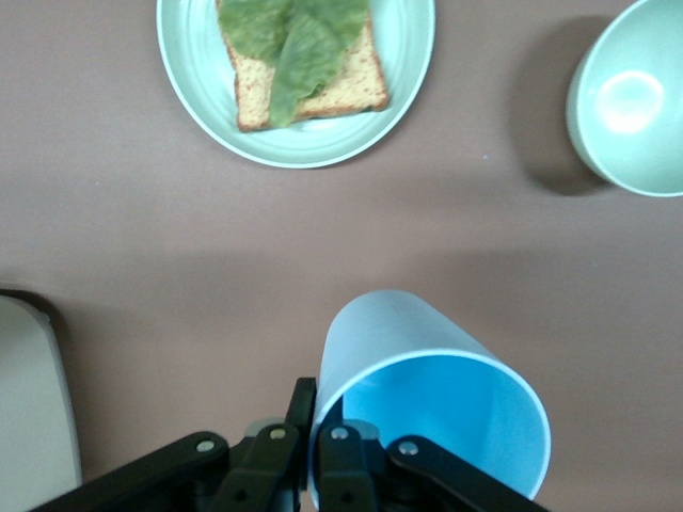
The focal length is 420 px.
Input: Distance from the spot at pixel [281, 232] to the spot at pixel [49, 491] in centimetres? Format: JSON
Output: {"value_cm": 29.7}
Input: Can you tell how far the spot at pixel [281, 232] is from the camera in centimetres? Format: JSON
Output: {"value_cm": 35.3}
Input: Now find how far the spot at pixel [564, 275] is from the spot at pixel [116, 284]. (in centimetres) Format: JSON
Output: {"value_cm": 39.3}
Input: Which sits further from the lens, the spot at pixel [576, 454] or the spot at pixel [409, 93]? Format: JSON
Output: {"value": "spot at pixel [576, 454]"}
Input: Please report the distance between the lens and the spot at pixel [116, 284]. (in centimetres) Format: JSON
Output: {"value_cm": 36.6}
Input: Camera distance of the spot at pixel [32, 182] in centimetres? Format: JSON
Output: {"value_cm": 34.6}
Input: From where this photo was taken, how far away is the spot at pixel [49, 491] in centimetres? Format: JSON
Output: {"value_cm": 35.1}
